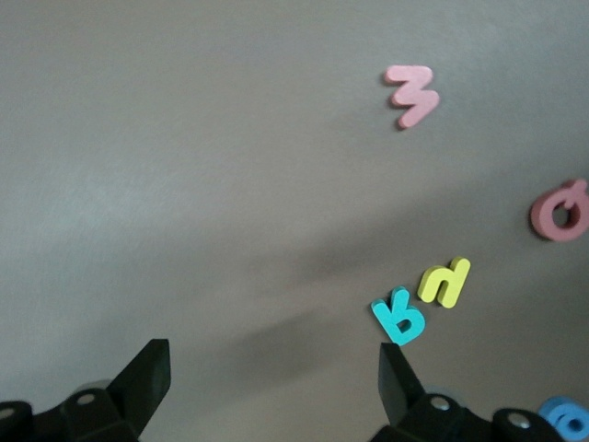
The along-axis distance from the fingertips to the soft red zigzag letter works out to 2.1 inches.
The off-center distance of the soft red zigzag letter from the gripper centerline is 3.1 inches to the right.
From the hand camera's perspective, the soft red zigzag letter is offset from the gripper centerline by 5.6 inches up.
